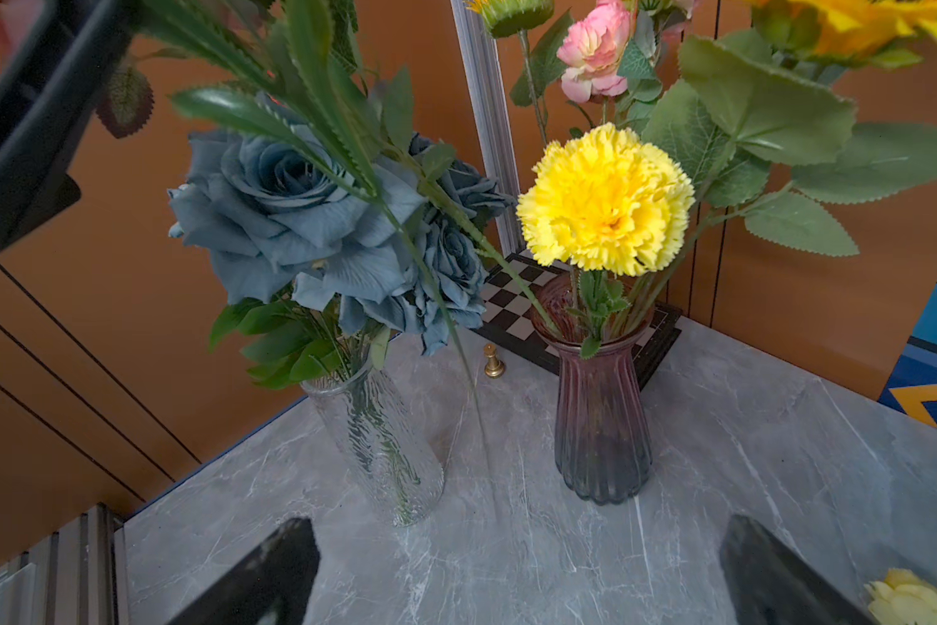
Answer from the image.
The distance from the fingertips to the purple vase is 29.1cm.
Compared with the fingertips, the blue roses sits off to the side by 9.2cm to the left.
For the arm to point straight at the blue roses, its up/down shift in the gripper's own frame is 4.3cm up.
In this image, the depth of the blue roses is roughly 17.2cm.
